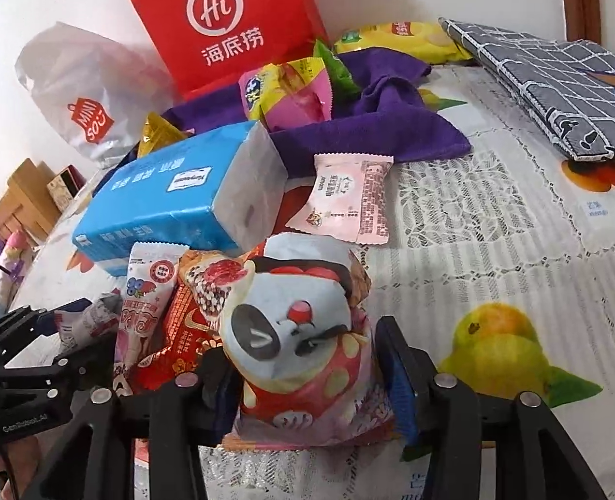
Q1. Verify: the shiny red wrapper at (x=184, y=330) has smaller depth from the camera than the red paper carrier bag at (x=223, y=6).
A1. Yes.

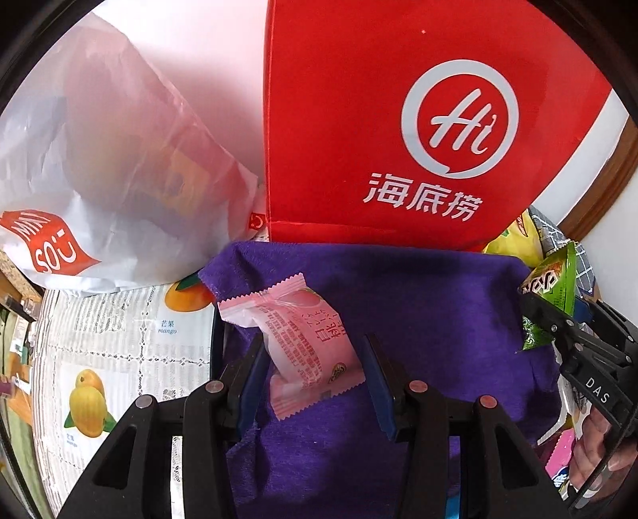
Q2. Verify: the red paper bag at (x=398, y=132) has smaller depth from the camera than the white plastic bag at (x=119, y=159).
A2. No.

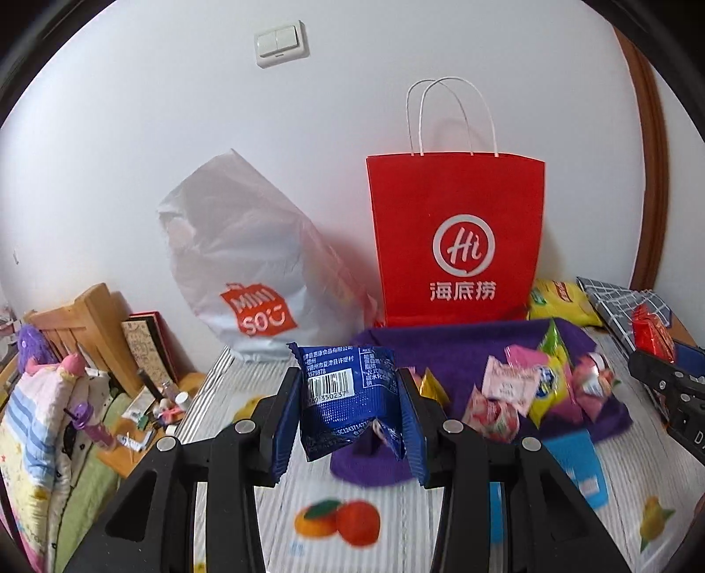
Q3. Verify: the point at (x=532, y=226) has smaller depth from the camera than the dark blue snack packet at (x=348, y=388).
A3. No.

